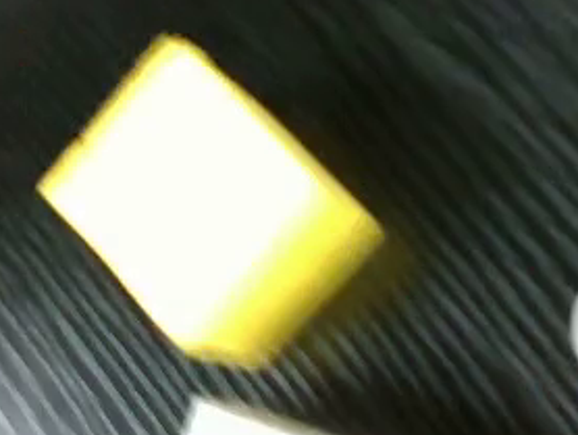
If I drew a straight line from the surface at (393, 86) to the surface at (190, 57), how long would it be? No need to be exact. About 4 cm
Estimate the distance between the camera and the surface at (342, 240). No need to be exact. About 22 cm
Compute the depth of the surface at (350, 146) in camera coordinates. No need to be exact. About 23 cm
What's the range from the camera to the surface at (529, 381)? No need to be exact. About 21 cm
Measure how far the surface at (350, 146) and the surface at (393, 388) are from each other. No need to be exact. About 5 cm
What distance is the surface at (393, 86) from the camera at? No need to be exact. About 23 cm
